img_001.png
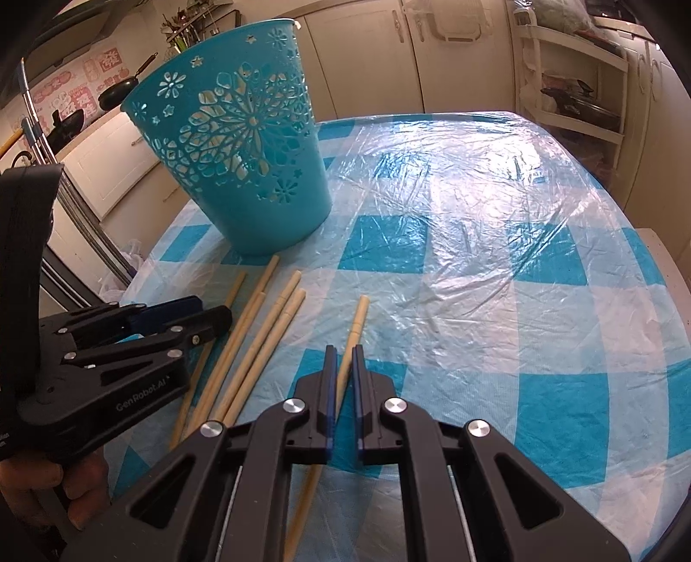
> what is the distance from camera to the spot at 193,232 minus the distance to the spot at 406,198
59 millimetres
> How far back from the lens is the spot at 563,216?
146 millimetres
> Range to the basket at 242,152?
132 millimetres
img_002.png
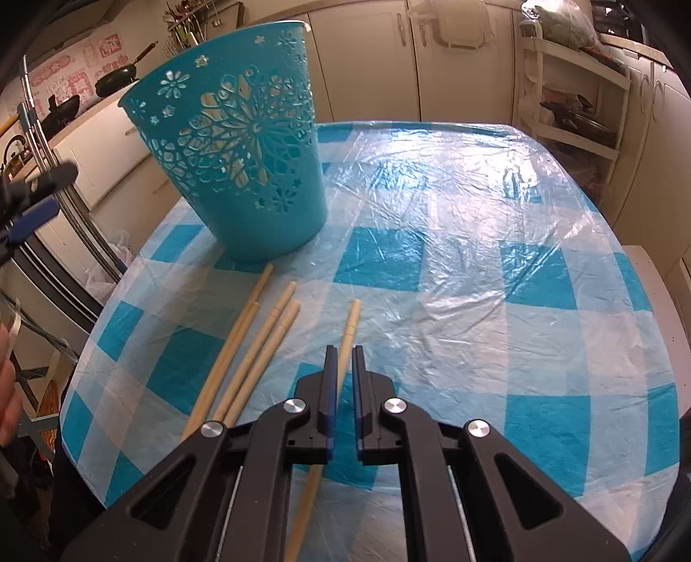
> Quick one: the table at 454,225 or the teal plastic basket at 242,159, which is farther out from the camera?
the table
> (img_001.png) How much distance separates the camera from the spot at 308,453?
64 millimetres
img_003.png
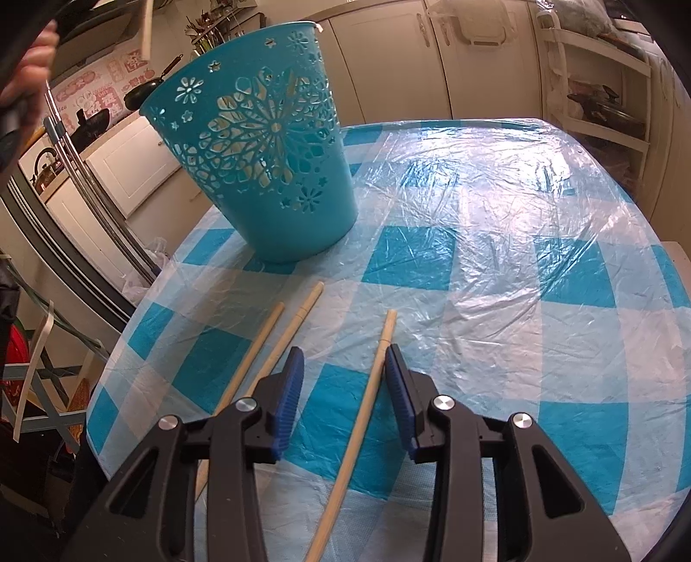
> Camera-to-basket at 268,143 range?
127 millimetres
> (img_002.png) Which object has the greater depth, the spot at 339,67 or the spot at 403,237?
the spot at 339,67
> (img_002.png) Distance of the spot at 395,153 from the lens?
266 millimetres
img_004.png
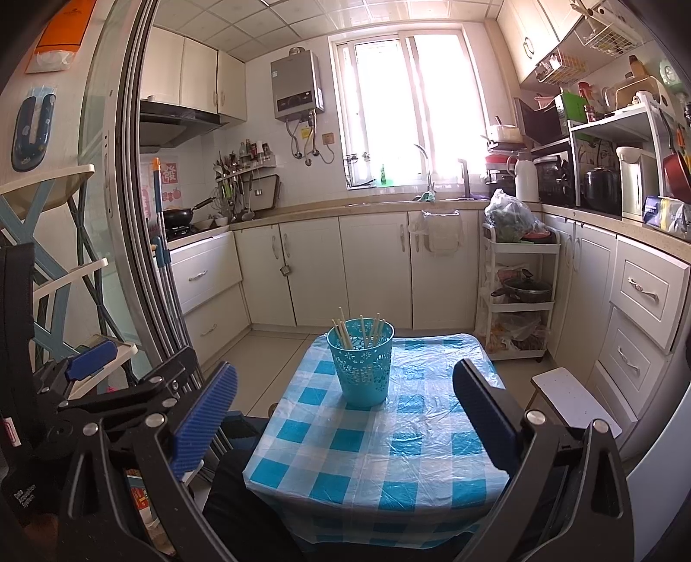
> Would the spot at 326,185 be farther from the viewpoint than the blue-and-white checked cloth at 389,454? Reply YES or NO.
YES
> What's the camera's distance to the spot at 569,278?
841 millimetres
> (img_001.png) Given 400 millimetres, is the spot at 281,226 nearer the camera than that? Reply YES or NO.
YES
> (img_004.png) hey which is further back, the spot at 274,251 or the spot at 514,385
the spot at 274,251
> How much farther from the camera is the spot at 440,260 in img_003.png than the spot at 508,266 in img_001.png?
21 millimetres
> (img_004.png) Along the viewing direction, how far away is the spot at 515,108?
1003 millimetres
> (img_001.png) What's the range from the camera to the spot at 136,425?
128 millimetres
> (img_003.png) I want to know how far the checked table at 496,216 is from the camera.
167 millimetres
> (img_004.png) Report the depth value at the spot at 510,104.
1256 millimetres
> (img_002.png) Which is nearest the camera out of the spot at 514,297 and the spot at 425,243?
the spot at 514,297
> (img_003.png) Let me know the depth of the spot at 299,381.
113 millimetres
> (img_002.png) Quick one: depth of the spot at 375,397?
86 millimetres
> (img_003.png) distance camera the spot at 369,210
214 millimetres
